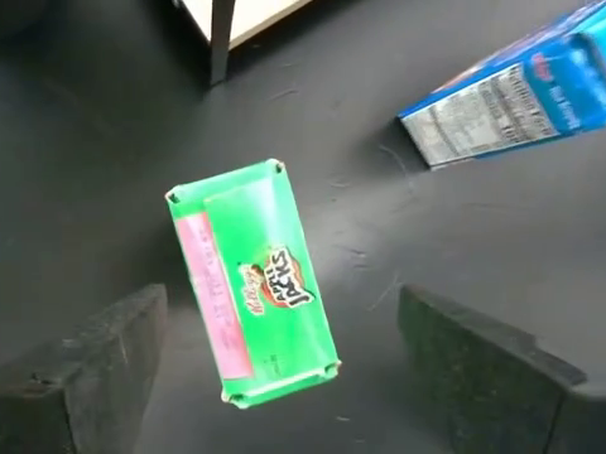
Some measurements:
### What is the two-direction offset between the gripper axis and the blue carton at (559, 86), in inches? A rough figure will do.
Shift 4 in right and 2 in up.

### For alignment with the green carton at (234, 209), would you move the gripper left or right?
Left for the green carton at (234, 209).

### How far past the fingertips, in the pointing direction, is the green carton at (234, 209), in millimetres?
Approx. 31 mm.

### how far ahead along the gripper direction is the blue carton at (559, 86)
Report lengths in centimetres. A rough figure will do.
7 cm from the fingertips.

